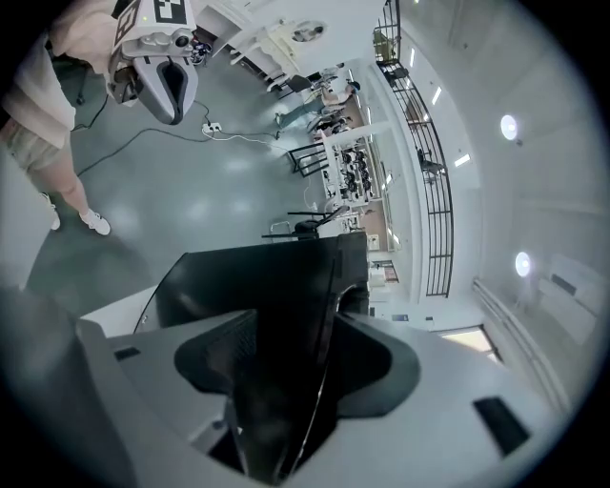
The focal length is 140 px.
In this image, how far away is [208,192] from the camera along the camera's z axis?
1167mm

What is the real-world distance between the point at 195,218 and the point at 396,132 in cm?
472.8

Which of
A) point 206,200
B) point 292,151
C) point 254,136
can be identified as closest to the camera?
point 206,200

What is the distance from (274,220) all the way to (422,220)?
12.294 feet

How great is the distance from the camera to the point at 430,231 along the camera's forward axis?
315.2 cm

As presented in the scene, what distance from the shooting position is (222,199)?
1.305 m

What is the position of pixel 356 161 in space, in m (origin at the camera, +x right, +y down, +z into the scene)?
(1.657, -2.259, 3.580)

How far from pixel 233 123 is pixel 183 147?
80.9 centimetres

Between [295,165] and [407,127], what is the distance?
3253 mm

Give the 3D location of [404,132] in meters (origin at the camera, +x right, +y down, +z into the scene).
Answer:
(2.760, -2.822, 2.680)

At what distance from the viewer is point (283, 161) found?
7.704 feet

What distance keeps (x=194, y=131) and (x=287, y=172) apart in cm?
165.8

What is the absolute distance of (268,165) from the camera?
6.470ft

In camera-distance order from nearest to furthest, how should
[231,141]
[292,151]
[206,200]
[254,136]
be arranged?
[206,200], [231,141], [254,136], [292,151]

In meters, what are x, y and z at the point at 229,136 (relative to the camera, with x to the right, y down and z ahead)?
(-0.795, -1.213, 1.349)

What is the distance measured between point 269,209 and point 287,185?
72.7 centimetres

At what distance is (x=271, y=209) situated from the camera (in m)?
1.970

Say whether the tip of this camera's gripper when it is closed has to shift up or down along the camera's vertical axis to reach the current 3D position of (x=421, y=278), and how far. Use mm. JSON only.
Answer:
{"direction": "down", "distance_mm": 1024}

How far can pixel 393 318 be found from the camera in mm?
3316

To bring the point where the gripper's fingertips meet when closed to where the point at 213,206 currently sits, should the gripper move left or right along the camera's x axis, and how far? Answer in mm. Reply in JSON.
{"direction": "left", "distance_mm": 789}

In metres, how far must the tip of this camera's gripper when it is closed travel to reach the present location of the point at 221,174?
1.592

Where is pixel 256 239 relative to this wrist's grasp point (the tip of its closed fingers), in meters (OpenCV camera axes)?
(-0.492, -0.076, 1.590)

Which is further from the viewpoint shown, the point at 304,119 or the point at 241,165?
the point at 304,119

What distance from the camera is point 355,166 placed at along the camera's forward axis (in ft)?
12.111

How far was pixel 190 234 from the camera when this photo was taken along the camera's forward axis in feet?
3.339

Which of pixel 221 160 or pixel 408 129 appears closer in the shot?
pixel 221 160

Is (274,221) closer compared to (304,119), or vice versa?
(274,221)
